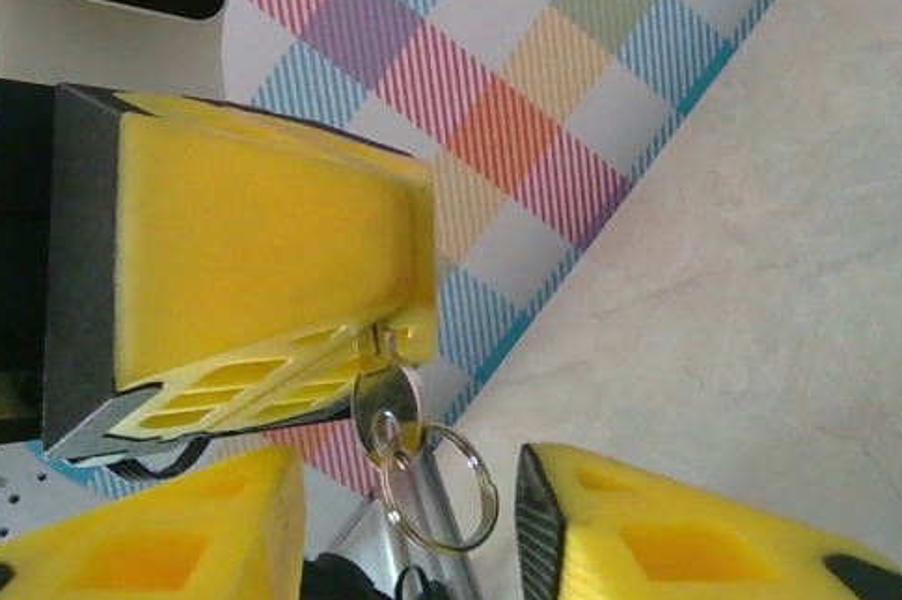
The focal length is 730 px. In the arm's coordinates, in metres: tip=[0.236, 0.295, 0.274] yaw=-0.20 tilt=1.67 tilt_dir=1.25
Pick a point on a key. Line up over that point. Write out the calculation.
Key: pixel (390, 403)
Where the gripper would land: (411, 481)
Offset right in the image ≈ 0.000 m
Offset up in the image ≈ 0.014 m
Image right, in the arm's axes = (cos(yaw), sin(yaw)) = (cos(-0.20), sin(-0.20)) = (0.980, -0.199)
Image up, in the arm's axes = (-sin(yaw), cos(yaw)) = (0.199, 0.980)
Move = offset right × image right + offset up × image up = 0.000 × (0.980, -0.199) + 0.014 × (0.199, 0.980) = (0.003, 0.014) m
Target = tip + move = (0.236, 0.295) + (0.003, 0.014) = (0.239, 0.309) m
Length of the move = √(0.003² + 0.014²) = 0.014 m
Already lined up (within 0.02 m)? 0.014 < 0.02, so yes
